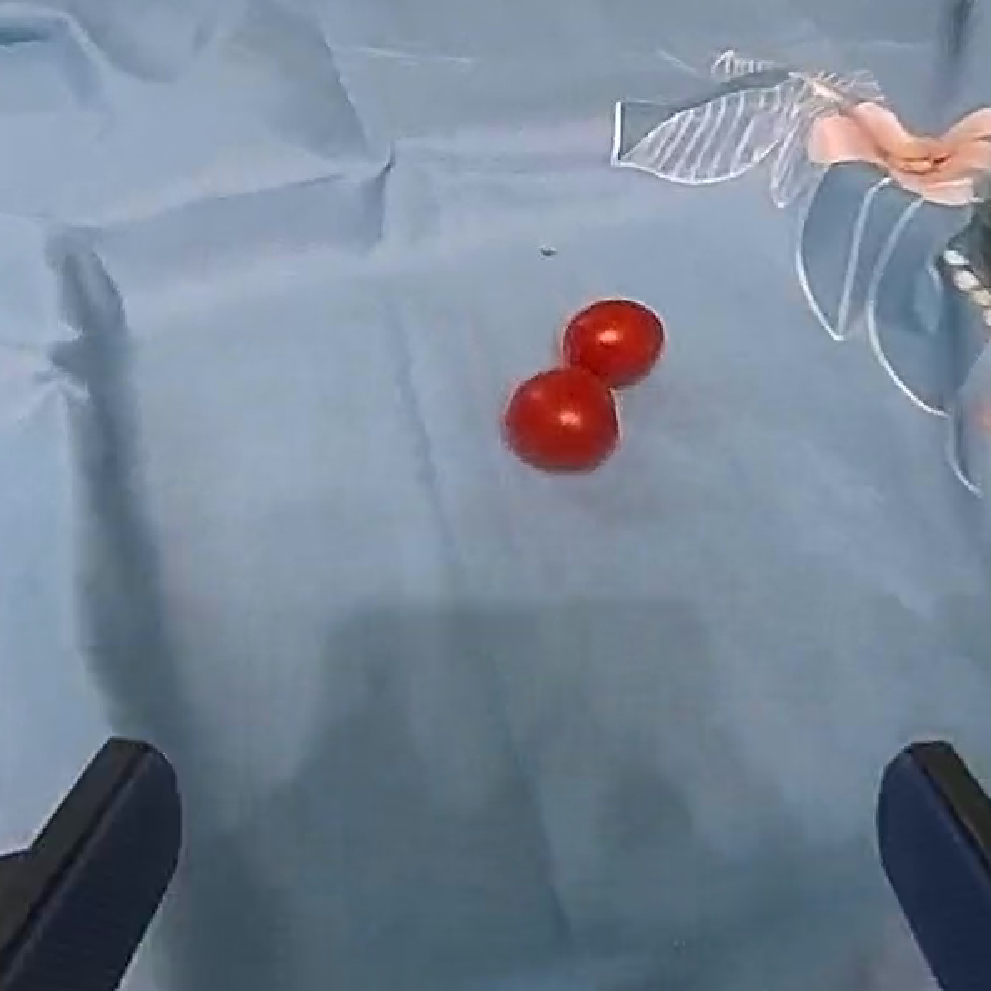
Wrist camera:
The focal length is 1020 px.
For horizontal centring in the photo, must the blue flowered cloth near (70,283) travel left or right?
Right
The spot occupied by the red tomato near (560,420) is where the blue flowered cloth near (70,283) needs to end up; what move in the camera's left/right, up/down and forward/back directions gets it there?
0.144 meters right, 0.042 meters down, 0.002 meters back
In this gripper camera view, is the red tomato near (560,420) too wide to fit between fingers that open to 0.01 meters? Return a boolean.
True
